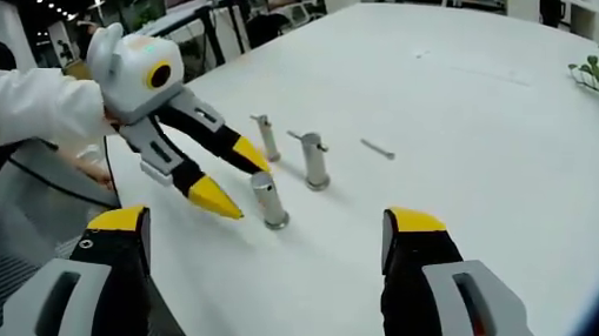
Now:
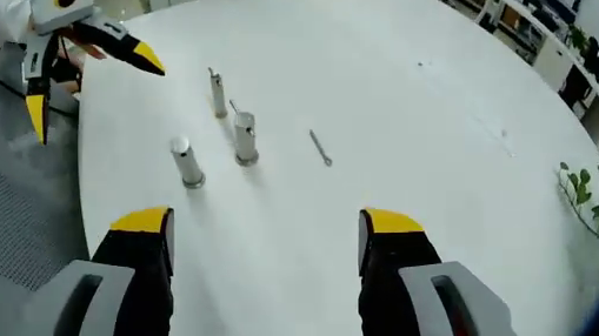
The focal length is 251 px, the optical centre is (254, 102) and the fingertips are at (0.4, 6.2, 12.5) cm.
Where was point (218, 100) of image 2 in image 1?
[269, 144]
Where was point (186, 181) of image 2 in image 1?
[271, 223]
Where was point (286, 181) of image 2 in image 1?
[364, 187]
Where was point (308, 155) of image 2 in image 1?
[370, 158]
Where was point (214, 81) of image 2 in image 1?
[262, 123]
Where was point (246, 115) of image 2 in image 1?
[310, 135]
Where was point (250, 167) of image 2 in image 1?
[325, 190]
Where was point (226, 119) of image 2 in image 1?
[281, 159]
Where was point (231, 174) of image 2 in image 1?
[311, 201]
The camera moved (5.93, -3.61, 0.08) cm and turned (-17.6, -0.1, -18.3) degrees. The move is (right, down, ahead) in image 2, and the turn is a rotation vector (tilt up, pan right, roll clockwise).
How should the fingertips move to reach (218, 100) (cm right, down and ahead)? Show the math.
Match in image 1: (269, 144)
Lens distortion: small
With the camera's turn undone = (269, 144) rotated by (17.6, 0.1, 18.3) degrees = (268, 70)
Parallax in x = 268 - 218 = 50 px
Pixels from centre = 268 - 254 = 14 px
Depth = (focal length × move right - pixels from centre × move ahead) / parallax = (251 × 5.93 - 14 × 0.08) / 50 = (1488.43 - 1.12) / 50 = 1487.31 / 50 = 29.7 cm
Right of the camera = (x - centre x) × depth / focal length = (218 - 254) × 29.7 / 251 = -4.3 cm
Down from the camera = (y - centre y) × depth / focal length = (100 - 102) × 29.7 / 251 = -0.2 cm
Offset = (right, down, depth) - fingertips = (-4.3, -0.2, 29.7) - (0.4, 6.2, 12.5) = (-4.7, -6.4, 17.2) cm
If I closed now, would that point be between the fingertips? no
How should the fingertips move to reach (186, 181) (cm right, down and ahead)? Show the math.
Match in image 1: (271, 223)
Lens distortion: small
With the camera's turn undone = (271, 223) rotated by (17.6, 0.1, 18.3) degrees = (246, 138)
Parallax in x = 246 - 186 = 60 px
Pixels from centre = 246 - 254 = -8 px
Depth = (focal length × move right - pixels from centre × move ahead) / parallax = (251 × 5.93 - (-8) × 0.08) / 60 = (1488.43 - (-0.64)) / 60 = 1489.07 / 60 = 24.8 cm
Right of the camera ≈ -7.2 cm
Down from the camera ≈ 8.4 cm
Offset = (right, down, depth) - fingertips = (-7.2, 8.4, 24.8) - (0.4, 6.2, 12.5) = (-7.6, 2.2, 12.3) cm
If I closed now, would that point be between the fingertips? no
